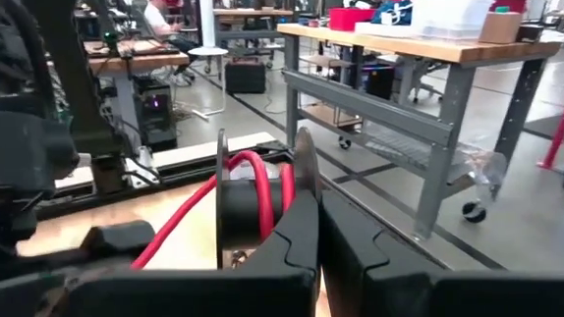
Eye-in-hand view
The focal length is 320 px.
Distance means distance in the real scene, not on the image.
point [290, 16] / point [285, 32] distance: 10.7 feet.
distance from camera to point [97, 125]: 1.7 feet.
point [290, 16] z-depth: 16.2 feet.
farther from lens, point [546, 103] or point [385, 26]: Point [546, 103].
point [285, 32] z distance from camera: 6.6 feet.
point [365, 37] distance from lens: 4.6 feet.
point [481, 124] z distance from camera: 10.5 feet.
